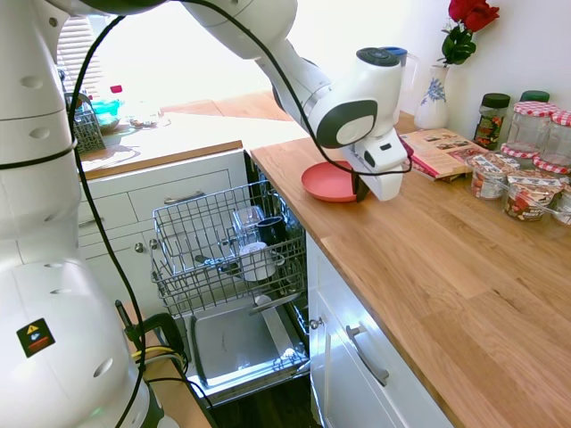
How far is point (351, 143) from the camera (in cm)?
56.1
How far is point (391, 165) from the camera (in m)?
0.609
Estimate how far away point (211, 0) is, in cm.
32.8
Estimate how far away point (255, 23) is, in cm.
35.5
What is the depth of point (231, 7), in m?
0.335
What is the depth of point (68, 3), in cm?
25.4
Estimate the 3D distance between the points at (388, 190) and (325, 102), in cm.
21.6
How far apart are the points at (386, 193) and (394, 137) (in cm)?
10.1
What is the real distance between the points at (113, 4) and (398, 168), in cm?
51.2
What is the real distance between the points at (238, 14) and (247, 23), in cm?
1.3
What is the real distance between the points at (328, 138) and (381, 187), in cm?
16.0
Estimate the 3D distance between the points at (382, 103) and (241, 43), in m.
0.273
